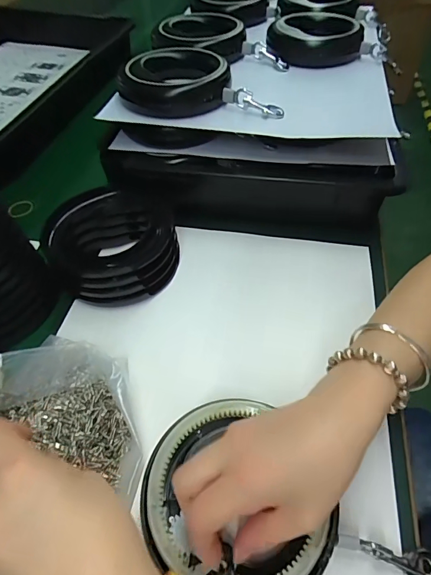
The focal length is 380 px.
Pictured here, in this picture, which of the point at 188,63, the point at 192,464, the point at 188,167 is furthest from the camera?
the point at 188,63

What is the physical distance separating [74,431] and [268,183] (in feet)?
1.004

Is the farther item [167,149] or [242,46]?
[242,46]

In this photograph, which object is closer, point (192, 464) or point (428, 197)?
point (192, 464)

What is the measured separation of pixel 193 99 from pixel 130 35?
598mm

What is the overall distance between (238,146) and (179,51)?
0.151 m

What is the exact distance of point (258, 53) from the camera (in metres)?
0.513

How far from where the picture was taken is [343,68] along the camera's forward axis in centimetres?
50.9

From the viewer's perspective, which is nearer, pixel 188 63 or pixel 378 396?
pixel 378 396

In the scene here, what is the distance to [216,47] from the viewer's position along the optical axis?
0.476m

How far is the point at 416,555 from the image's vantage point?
0.250 metres

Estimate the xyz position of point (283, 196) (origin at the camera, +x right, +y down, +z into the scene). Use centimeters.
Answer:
(7.7, -10.4, 42.9)

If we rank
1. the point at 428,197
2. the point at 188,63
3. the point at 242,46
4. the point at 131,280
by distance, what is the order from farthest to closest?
1. the point at 428,197
2. the point at 242,46
3. the point at 188,63
4. the point at 131,280

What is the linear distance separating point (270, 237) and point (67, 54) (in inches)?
29.41

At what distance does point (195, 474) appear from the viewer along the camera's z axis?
0.223m

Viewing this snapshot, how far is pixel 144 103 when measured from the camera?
0.415 m

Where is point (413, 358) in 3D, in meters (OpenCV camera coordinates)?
(0.138, 0.049, 0.263)

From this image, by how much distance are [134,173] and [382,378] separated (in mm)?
327

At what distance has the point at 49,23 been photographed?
844mm

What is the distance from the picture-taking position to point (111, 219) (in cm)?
42.0

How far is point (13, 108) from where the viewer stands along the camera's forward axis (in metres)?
0.700

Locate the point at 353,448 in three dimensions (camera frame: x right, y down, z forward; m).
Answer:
(0.081, 0.094, 0.220)
